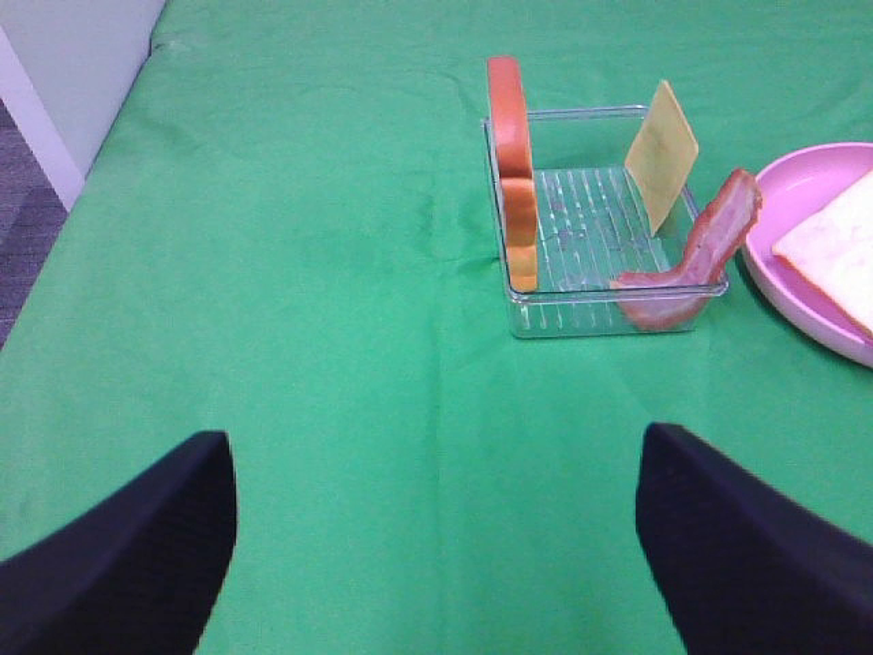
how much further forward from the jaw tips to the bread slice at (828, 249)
0.326 m
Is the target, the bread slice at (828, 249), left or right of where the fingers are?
Right
